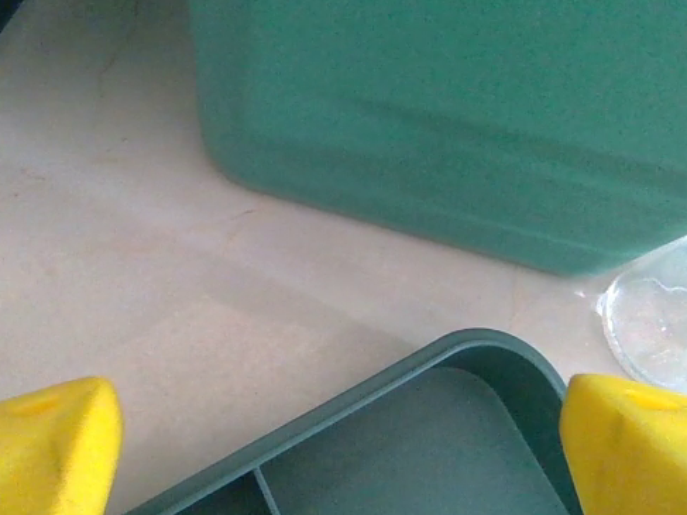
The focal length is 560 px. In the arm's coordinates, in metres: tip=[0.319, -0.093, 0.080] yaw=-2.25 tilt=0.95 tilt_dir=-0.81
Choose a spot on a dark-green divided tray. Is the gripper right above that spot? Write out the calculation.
Dark-green divided tray: at (346, 404)
Going straight down, the gripper lands at: (312, 428)
Offset right in the image ≈ 0.008 m
Offset up in the image ≈ 0.005 m
Image right, in the arm's axes = (cos(yaw), sin(yaw)) = (cos(-2.25), sin(-2.25)) = (-0.628, -0.778)
Image up, in the arm's axes = (-sin(yaw), cos(yaw)) = (0.778, -0.628)
Move = offset right × image right + offset up × image up = 0.008 × (-0.628, -0.778) + 0.005 × (0.778, -0.628) = (-0.001, -0.009) m
Target = tip + move = (0.319, -0.093) + (-0.001, -0.009) = (0.318, -0.102) m
Length of the move = √((-0.001)² + (-0.009)²) = 0.009 m
Lined up (within 0.02 m)? 0.009 < 0.02, so yes
